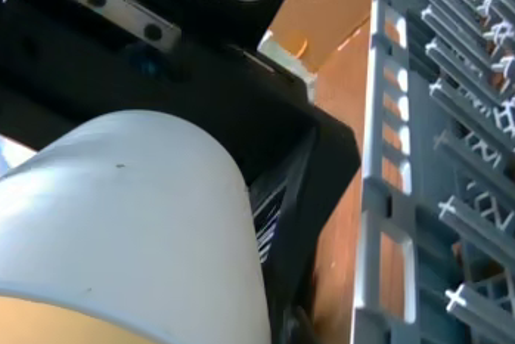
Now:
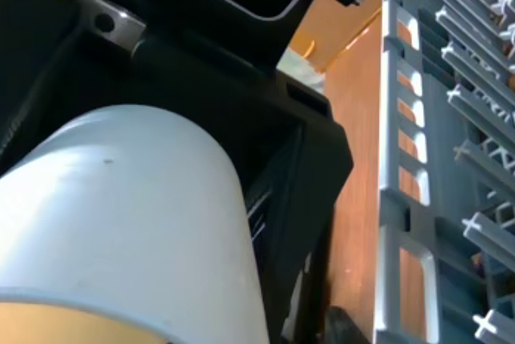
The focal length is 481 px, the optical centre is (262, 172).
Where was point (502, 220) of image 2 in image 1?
[480, 209]
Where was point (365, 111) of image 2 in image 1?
[353, 107]
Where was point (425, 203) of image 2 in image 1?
[407, 192]
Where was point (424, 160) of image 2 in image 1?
[407, 152]
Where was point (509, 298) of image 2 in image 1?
[485, 283]
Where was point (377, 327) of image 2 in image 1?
[356, 304]
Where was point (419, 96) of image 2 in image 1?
[405, 92]
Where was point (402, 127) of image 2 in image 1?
[386, 120]
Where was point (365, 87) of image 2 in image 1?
[355, 87]
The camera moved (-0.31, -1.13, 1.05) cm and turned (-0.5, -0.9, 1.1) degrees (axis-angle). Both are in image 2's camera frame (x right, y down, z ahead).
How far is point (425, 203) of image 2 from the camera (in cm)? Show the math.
Match in image 1: (407, 192)
Lens distortion: small
Without the rotation = (407, 192) rotated by (0.5, 0.9, -1.1) degrees = (416, 185)
Shift in y = 185 - 203 = -18 px
Pixels from centre = 185 - 172 = 13 px
Depth = (focal length · move down - pixels from centre · move ahead) / shift = (481 · (-1.13) - 13 · 1.05) / (-18) = (-543.53 - 13.65) / (-18) = -557.18 / (-18) = 31.0 cm
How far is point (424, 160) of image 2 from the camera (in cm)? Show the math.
Match in image 1: (407, 152)
Lens distortion: small
Without the rotation = (407, 152) rotated by (0.5, 0.9, -1.1) degrees = (415, 145)
Shift in y = 145 - 160 = -15 px
Pixels from centre = 145 - 172 = -27 px
Depth = (focal length · move down - pixels from centre · move ahead) / shift = (481 · (-1.13) - (-27) · 1.05) / (-15) = (-543.53 - (-28.35)) / (-15) = -515.18 / (-15) = 34.3 cm
